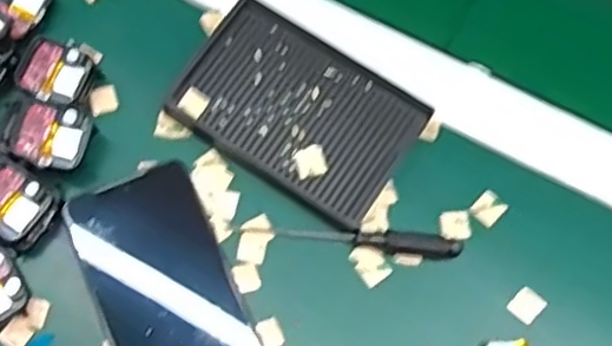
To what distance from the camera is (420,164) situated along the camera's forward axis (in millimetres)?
450

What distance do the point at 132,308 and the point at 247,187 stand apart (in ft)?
0.33

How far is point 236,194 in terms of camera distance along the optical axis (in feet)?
1.41

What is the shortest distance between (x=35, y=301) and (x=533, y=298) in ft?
0.93

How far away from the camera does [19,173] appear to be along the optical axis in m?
0.40

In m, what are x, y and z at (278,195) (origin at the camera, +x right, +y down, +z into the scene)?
(-0.017, 0.014, 0.433)

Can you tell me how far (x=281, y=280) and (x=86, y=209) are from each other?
0.12 m

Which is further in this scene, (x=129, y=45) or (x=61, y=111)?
(x=129, y=45)

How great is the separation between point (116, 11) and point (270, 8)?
103 millimetres

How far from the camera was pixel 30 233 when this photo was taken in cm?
39.4

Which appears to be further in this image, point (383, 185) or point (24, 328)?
point (383, 185)

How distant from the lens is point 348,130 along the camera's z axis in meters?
0.43

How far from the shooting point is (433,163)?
452mm

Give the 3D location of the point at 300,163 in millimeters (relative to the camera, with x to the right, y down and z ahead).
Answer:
(-4, -5, 424)

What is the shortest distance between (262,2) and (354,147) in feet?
0.35

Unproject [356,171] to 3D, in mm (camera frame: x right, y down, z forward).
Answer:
(29, 0, 429)

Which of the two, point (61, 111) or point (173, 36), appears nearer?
point (61, 111)

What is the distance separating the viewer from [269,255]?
42.0 centimetres

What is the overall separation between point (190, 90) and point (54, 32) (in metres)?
0.10

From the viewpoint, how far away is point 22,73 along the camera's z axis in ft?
1.39

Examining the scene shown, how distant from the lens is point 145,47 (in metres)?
0.46
